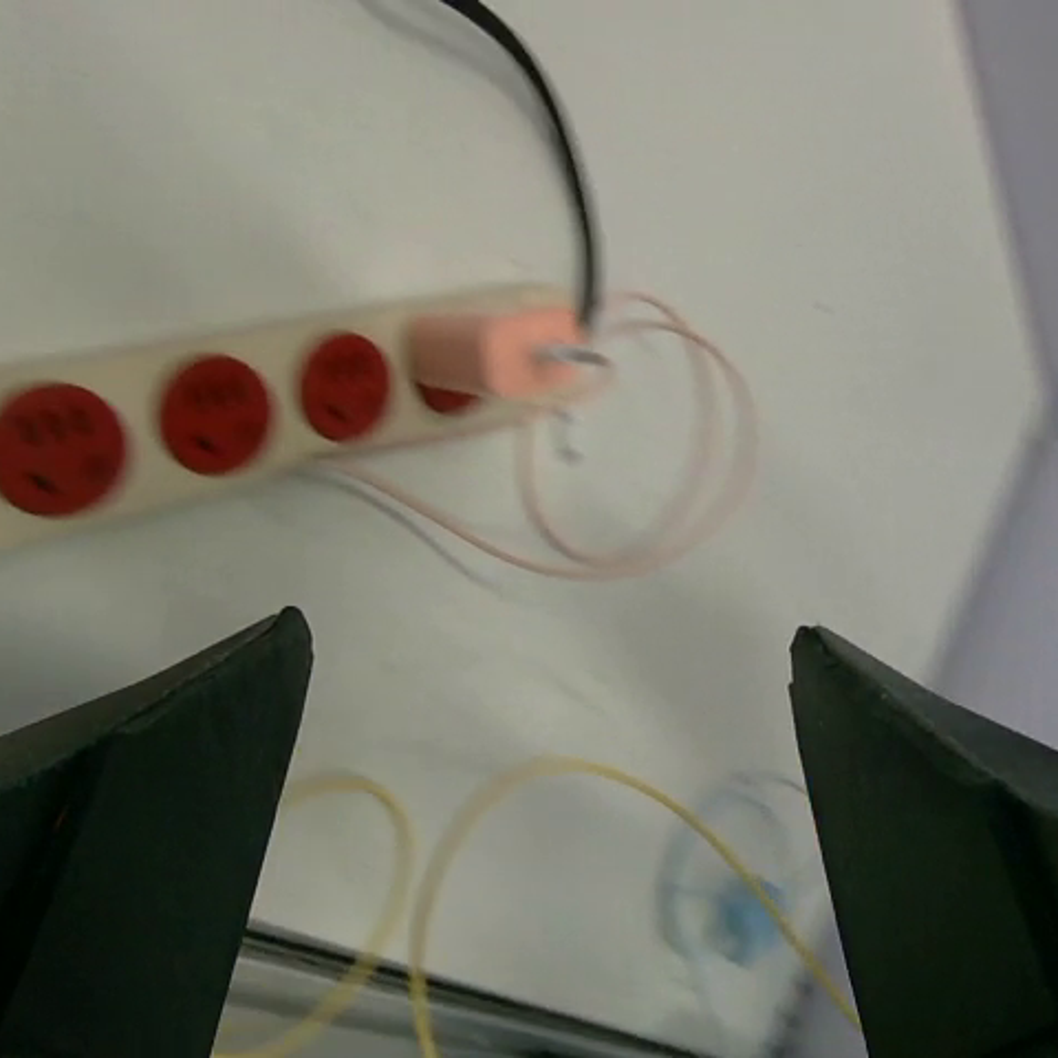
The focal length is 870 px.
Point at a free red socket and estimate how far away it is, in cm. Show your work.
Pixel: (51, 446)
Edge pixels: (55, 384), (55, 516)
Size in pixels = 516 - 384 = 132 px
Actual size ≈ 3.6 cm
Distance = focal length * actual size / size in pixels = 870 * 3.6 / 132 = 23.7 cm
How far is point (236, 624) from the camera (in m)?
0.31
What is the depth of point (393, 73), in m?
0.32
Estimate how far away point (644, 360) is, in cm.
43.8
